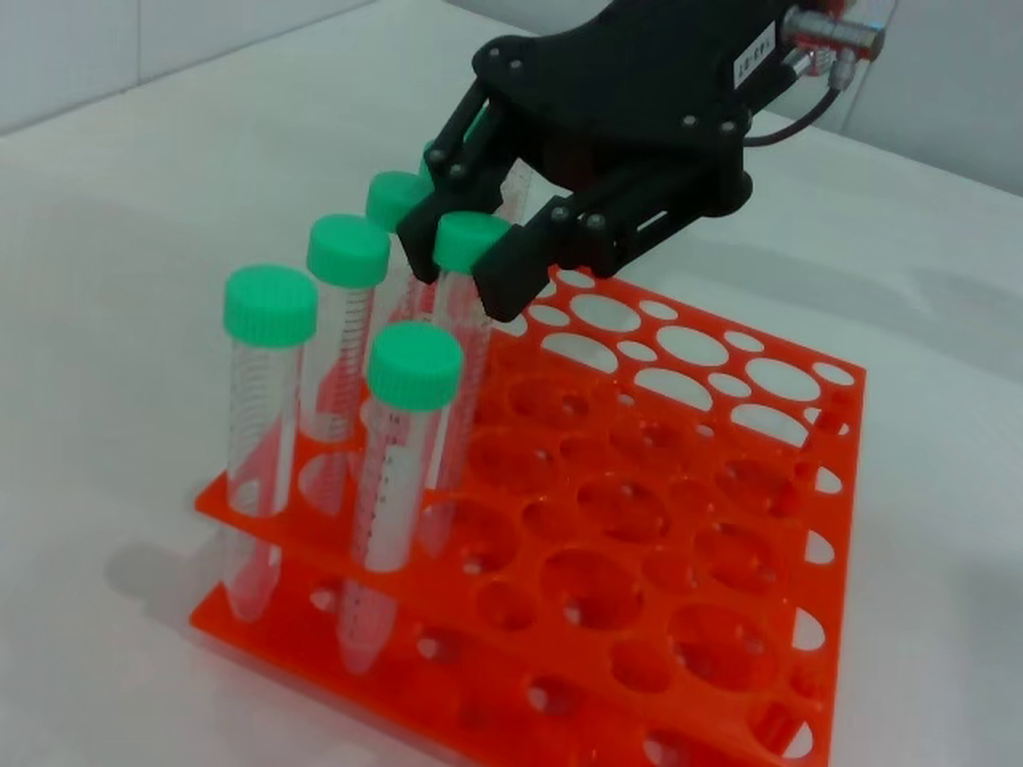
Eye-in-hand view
> is the cap at [413, 358] thinner than 3.4 cm across
A) Yes B) No
A)
> distance from camera to the test tube rack?
A) 26.1 cm B) 45.9 cm
A)
> How far away does the cap at [413, 358] sit from the point where this was shot?
A) 21.1 cm B) 67.8 cm C) 37.8 cm D) 11.8 cm
A)
